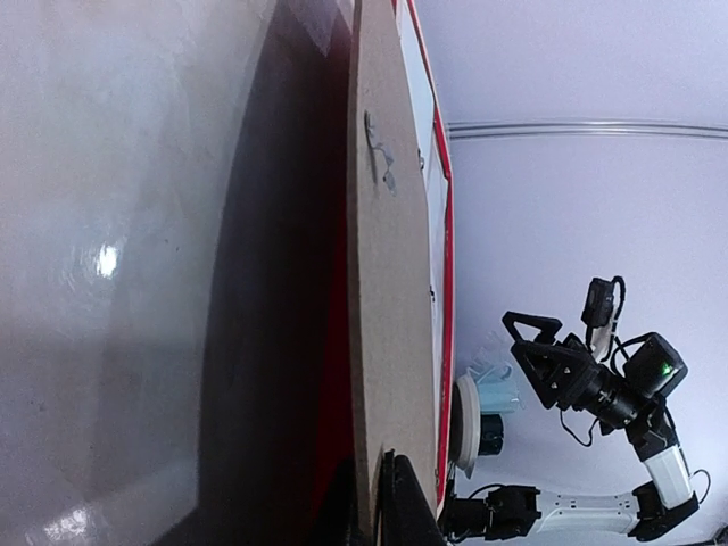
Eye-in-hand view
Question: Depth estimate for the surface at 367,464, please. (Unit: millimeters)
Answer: 74

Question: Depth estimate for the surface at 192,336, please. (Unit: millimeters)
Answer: 82

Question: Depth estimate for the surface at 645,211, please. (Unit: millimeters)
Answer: 759

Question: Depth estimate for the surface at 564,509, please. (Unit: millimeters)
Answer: 511

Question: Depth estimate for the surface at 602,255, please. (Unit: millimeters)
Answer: 780

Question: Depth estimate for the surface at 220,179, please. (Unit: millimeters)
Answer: 92

